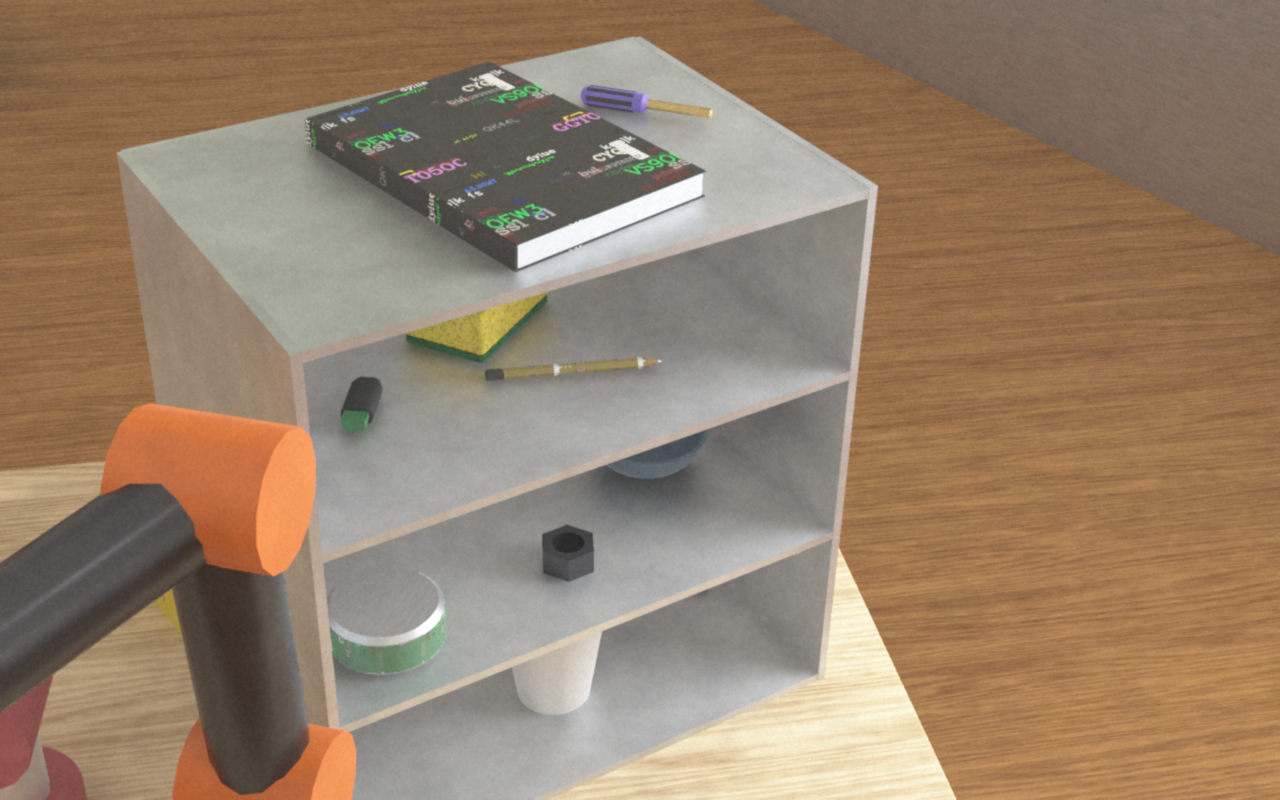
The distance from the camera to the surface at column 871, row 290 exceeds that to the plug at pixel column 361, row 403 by 225 centimeters.
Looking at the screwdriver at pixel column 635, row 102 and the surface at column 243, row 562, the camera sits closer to the surface at column 243, row 562.
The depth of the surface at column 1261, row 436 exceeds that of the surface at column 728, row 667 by 161 centimeters.
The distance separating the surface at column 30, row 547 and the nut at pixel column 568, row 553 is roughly 47 centimeters.
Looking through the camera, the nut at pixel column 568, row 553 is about 131 centimeters away.
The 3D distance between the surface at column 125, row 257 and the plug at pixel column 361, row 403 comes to 246 centimeters.
